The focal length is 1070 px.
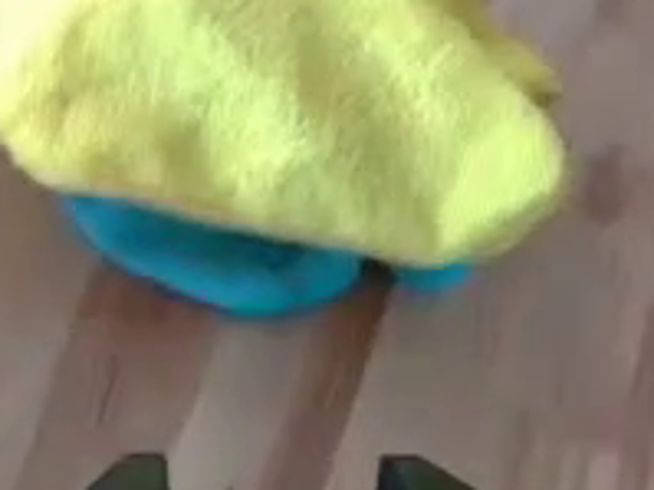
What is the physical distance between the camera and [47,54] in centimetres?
28.1

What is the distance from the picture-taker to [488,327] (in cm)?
35.9

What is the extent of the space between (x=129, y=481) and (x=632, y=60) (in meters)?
0.410

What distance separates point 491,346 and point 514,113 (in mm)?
81

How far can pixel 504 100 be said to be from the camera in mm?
315

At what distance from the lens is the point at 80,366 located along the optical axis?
0.964ft

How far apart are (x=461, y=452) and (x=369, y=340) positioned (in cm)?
4.4

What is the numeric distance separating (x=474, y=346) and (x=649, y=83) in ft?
0.560

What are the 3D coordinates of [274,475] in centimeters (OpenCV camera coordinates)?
(-1.6, 6.5, 29.9)

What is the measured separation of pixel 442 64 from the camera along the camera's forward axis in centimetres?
30.9

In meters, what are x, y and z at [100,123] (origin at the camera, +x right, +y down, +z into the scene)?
(-0.061, -0.032, 0.281)

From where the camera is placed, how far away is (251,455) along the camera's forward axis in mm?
300

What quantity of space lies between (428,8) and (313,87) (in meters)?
0.041

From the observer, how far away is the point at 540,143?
0.315m

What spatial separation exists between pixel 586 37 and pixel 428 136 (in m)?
0.180

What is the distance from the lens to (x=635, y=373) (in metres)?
0.373

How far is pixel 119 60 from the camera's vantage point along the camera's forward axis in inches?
11.17

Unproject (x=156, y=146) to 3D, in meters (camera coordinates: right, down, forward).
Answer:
(-0.047, -0.026, 0.286)
